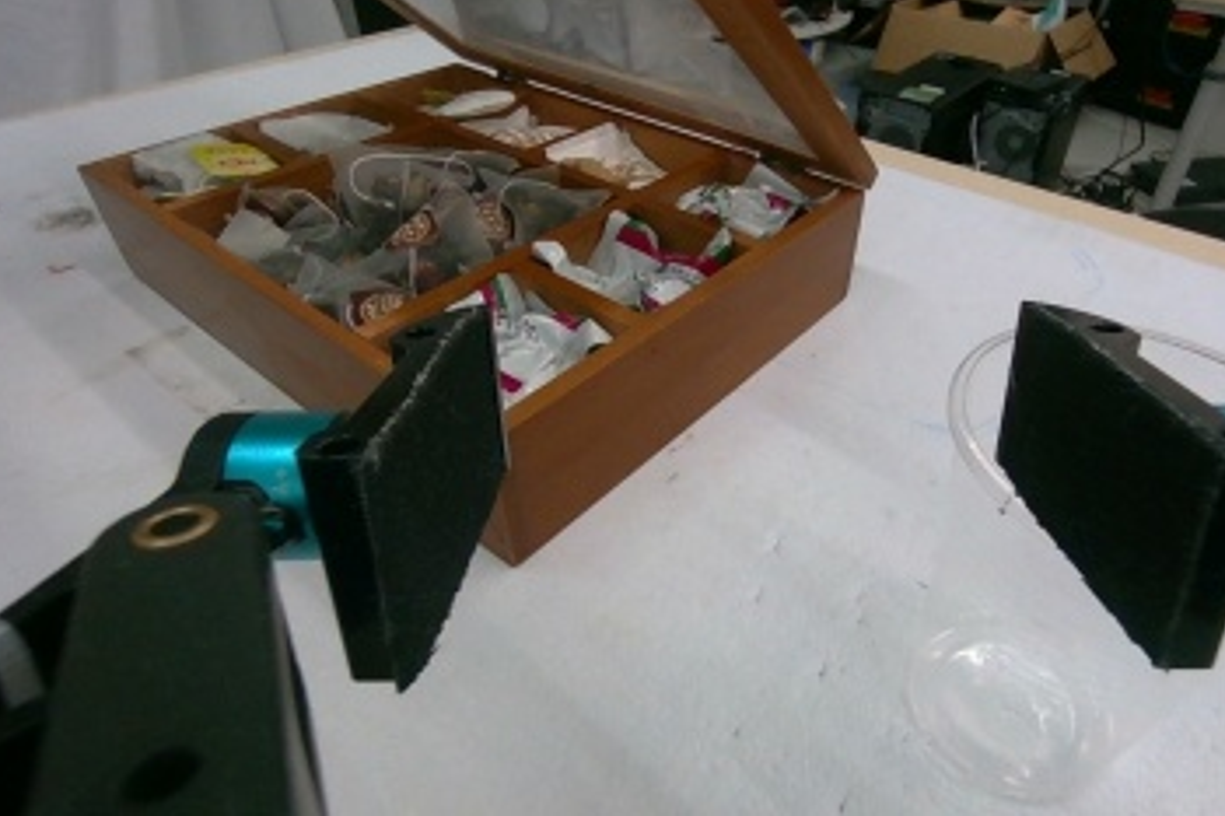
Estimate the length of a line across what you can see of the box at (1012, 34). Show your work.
Real size: about 63.5 cm
Endpoints: (888, 30), (1101, 37)
Size in pixels = sqrt((1101 - 888)^2 + (37 - 30)^2) = 213 px
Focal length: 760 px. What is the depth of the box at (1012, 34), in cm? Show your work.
Distance from the camera = focal length * real size / size in pixels = 760 * 63.5 / 213 = 226.6 cm
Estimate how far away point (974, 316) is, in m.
0.33
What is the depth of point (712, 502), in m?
0.24
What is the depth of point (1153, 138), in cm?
227.5
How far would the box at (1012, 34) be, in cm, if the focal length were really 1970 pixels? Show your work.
Distance from the camera = focal length * real size / size in pixels = 1970 * 63.5 / 213 = 587.3 cm
